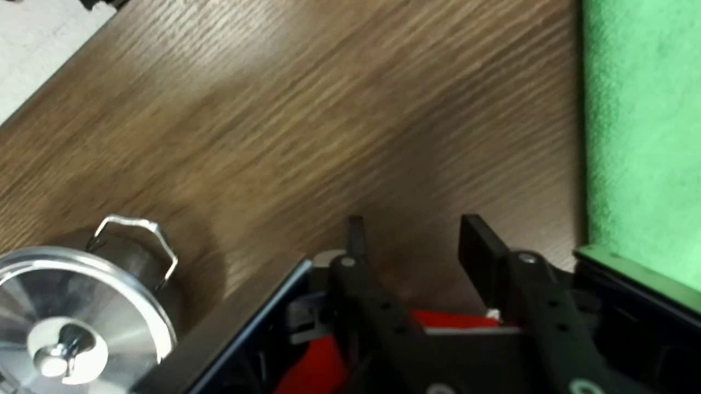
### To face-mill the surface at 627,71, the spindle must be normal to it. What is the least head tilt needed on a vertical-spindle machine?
1°

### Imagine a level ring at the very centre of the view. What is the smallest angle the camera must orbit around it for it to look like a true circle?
20°

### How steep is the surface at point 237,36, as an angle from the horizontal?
0°

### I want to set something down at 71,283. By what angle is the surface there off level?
3°

